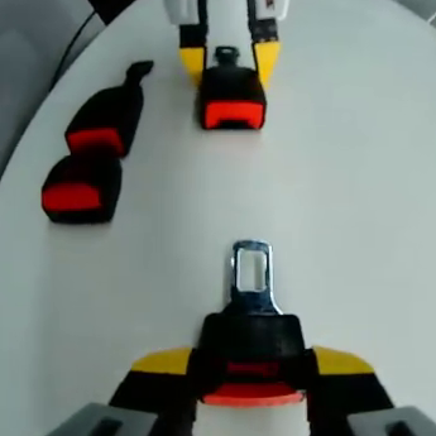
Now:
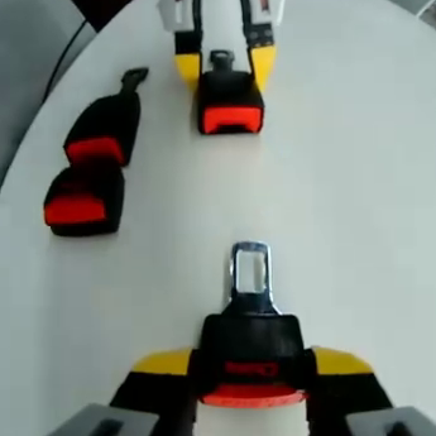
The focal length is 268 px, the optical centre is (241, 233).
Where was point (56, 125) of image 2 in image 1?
[59, 114]
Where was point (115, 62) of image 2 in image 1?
[121, 54]
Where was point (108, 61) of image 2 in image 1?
[114, 53]
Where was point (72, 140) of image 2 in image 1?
[73, 130]
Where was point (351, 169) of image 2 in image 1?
[353, 170]
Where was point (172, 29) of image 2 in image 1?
[177, 22]
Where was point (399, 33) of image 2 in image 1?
[408, 37]
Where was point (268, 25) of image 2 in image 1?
[272, 21]
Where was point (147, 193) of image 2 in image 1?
[145, 185]
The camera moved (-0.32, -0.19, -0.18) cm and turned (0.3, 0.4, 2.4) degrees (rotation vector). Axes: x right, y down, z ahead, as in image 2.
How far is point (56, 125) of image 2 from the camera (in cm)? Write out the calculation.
In image 1: (59, 114)
Lens distortion: too large to triangulate
Depth by eye ≈ 20.7 cm
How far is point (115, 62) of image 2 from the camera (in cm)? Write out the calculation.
In image 1: (121, 54)
Lens distortion: too large to triangulate
Depth by eye ≈ 26.6 cm
